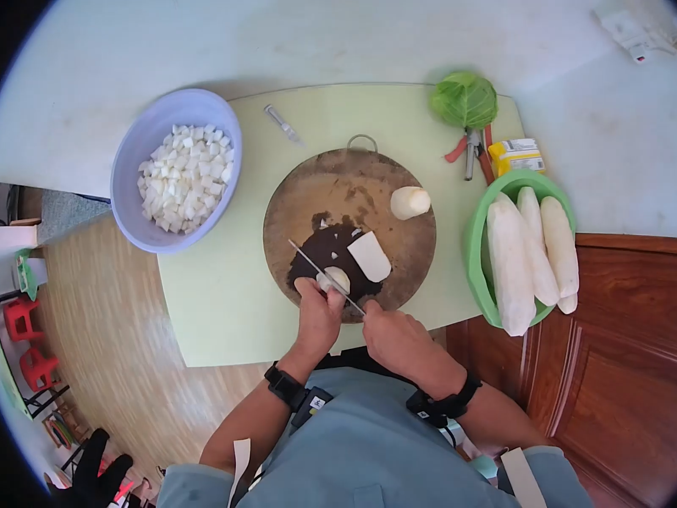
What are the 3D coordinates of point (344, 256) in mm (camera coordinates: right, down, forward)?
(11, 5, 480)

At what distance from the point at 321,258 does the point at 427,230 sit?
0.216 metres

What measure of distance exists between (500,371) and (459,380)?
76.9 cm

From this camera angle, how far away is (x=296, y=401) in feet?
1.057

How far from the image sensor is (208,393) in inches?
46.58

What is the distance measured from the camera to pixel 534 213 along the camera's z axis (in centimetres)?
43.4

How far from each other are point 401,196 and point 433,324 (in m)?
0.293

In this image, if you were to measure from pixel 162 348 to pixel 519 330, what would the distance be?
1554 mm

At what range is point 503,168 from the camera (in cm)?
49.7

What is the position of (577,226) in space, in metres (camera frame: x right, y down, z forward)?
(0.565, -0.064, 0.422)

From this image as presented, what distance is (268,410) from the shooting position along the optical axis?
0.289 m

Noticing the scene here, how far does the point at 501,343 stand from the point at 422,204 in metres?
0.727

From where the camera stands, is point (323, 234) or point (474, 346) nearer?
point (323, 234)

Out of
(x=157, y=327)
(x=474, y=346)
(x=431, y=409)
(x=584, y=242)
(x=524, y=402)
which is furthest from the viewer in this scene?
(x=157, y=327)

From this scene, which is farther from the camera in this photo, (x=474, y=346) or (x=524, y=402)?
(x=474, y=346)

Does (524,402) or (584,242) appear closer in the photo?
(584,242)

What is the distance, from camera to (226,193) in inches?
15.47

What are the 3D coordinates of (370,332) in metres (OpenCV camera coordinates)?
(0.041, 0.104, 0.334)

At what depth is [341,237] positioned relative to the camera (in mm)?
483

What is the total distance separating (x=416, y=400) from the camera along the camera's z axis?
0.311 metres

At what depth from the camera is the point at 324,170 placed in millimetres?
468

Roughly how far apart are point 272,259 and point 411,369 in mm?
306

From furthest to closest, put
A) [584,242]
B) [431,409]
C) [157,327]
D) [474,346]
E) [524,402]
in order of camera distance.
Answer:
[157,327], [474,346], [524,402], [584,242], [431,409]
